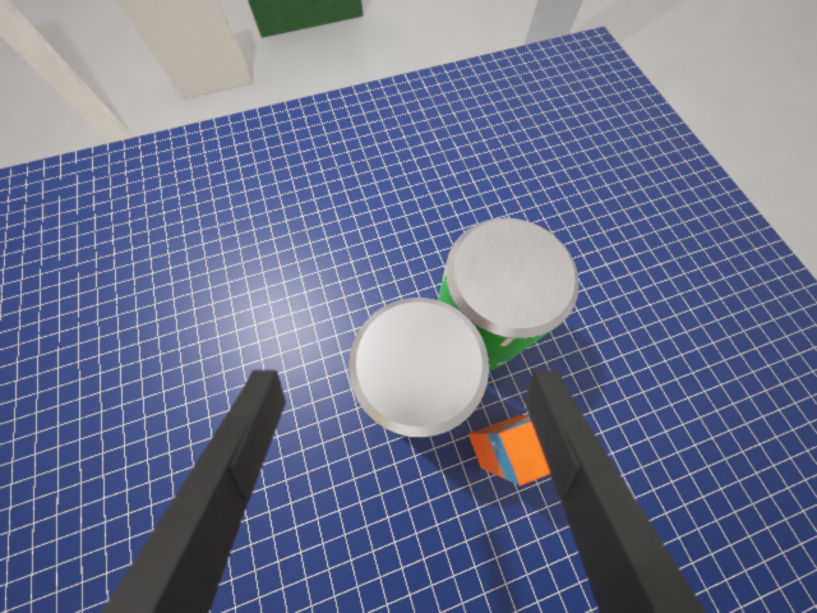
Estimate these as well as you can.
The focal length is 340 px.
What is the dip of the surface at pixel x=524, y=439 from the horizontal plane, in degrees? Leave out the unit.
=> 0
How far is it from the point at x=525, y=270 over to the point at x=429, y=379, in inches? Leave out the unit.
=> 3.3
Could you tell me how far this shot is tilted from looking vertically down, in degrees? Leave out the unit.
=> 20
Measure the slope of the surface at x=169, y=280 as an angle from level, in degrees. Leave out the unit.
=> 0
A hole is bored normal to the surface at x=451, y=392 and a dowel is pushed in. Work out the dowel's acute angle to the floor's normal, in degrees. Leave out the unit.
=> 0
